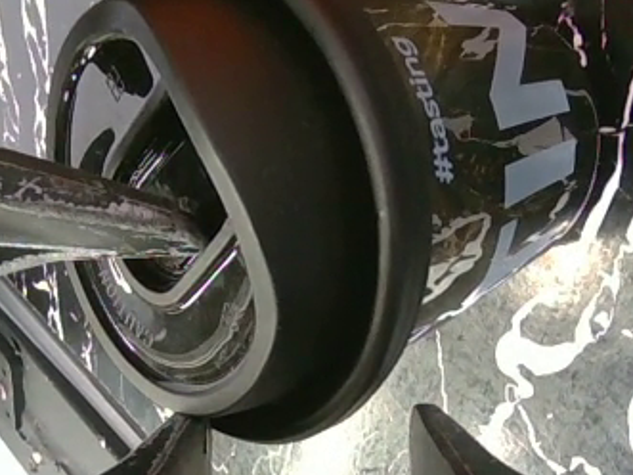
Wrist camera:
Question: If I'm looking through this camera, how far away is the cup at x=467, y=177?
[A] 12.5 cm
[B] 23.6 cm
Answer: A

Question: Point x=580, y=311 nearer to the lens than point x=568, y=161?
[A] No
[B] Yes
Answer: A

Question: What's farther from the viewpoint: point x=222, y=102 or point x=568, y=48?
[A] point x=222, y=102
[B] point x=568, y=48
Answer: B

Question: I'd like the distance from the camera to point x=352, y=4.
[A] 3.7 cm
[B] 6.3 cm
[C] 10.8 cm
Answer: C

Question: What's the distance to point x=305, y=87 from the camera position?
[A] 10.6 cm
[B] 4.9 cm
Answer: A

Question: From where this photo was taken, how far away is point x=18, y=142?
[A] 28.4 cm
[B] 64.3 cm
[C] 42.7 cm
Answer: C

